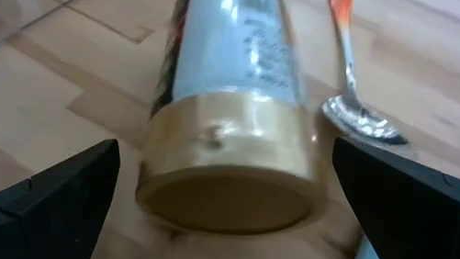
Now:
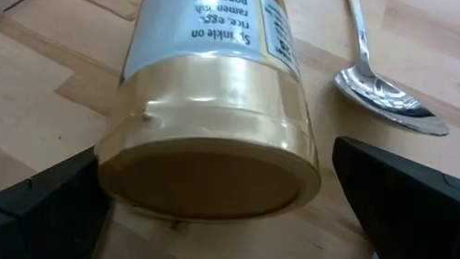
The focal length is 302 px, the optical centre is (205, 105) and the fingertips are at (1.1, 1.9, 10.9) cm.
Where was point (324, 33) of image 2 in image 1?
[314, 61]
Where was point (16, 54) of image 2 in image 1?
[32, 71]
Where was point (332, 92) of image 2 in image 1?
[319, 117]
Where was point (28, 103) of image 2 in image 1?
[41, 117]
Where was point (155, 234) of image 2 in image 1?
[156, 244]
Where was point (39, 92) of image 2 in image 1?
[53, 107]
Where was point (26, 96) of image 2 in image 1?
[40, 111]
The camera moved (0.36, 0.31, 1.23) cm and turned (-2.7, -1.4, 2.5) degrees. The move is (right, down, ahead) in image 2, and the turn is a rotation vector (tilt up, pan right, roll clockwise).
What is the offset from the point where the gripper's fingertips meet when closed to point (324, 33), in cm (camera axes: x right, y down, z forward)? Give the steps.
In image 1: (314, 61)
Lens distortion: small
With the camera's turn undone = (314, 61) rotated by (2.7, 1.4, -2.5) degrees = (321, 41)
Disparity in y = 41 − 33 = 8 px, too small to triangulate
Estimated depth ≈ 18.1 cm
Right of the camera = (x − centre x) × depth / focal length = (324 − 205) × 18.1 / 302 = 7.1 cm
Down from the camera = (y − centre y) × depth / focal length = (33 − 105) × 18.1 / 302 = -4.3 cm
Offset = (right, down, depth) − fingertips = (7.1, -4.3, 18.1) − (1.1, 1.9, 10.9) = (6.0, -6.2, 7.2) cm
Between the fingers? no
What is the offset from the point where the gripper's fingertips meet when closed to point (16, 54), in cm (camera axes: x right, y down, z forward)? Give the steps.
In image 1: (32, 71)
Lens distortion: small
With the camera's turn undone = (32, 71) rotated by (2.7, 1.4, -2.5) degrees = (39, 64)
Disparity in x = 39 − 16 = 23 px
Pixels from centre = 39 − 205 = -166 px
Depth = (focal length × move right − pixels from centre × move ahead) / disparity = (302 × 0.36 − (-166) × 1.23) / 23 = (108.72 − (-204.18)) / 23 = 312.9 / 23 = 13.6 cm
Right of the camera = (x − centre x) × depth / focal length = (16 − 205) × 13.6 / 302 = -8.5 cm
Down from the camera = (y − centre y) × depth / focal length = (54 − 105) × 13.6 / 302 = -2.3 cm
Offset = (right, down, depth) − fingertips = (-8.5, -2.3, 13.6) − (1.1, 1.9, 10.9) = (-9.6, -4.2, 2.7) cm
Between the fingers? no
